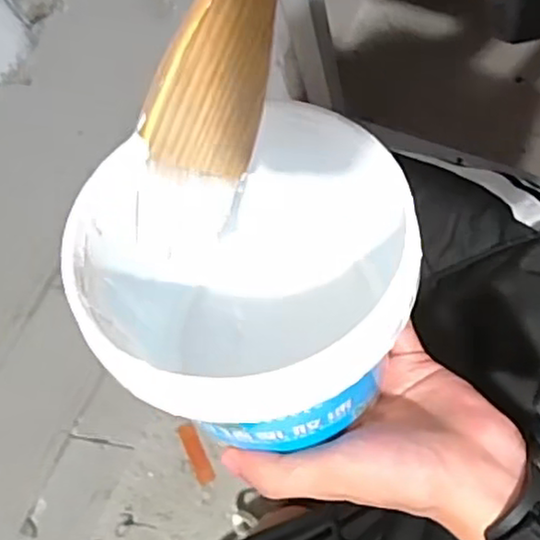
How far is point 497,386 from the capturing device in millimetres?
484

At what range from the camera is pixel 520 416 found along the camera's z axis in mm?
473

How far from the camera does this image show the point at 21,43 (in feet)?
1.91

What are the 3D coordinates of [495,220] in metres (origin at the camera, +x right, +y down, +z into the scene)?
(0.183, -0.040, 0.506)

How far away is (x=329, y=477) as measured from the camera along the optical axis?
28.8 centimetres

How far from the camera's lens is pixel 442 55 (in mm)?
1168

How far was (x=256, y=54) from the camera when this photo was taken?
24.3 cm

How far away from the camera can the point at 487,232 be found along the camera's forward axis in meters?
0.51

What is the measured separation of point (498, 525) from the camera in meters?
0.28

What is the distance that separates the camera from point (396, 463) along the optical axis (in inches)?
11.09
